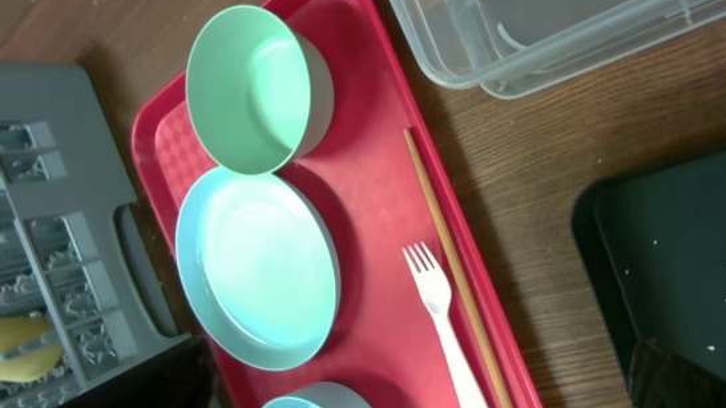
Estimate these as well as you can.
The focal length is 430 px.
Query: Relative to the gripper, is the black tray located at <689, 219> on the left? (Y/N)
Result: N
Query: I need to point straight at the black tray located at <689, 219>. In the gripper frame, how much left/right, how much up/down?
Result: right: 15.2 cm / down: 4.0 cm
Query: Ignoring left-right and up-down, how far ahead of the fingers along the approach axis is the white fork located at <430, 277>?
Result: 19.0 cm
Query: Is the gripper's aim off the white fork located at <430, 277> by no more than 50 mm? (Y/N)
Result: N
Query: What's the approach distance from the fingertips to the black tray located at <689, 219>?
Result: 14.7 cm
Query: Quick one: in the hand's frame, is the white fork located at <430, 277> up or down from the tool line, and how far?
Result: down: 10.9 cm
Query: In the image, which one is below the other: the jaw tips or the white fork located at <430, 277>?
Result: the jaw tips
